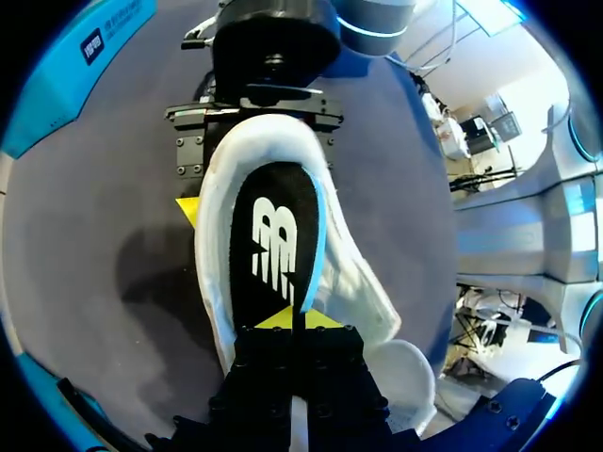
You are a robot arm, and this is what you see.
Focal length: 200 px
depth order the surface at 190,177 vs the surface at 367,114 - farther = the surface at 367,114
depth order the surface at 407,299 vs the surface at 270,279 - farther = the surface at 407,299
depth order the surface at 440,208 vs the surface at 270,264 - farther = the surface at 440,208
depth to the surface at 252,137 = 7.5 centimetres
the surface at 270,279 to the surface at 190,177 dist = 8.7 centimetres
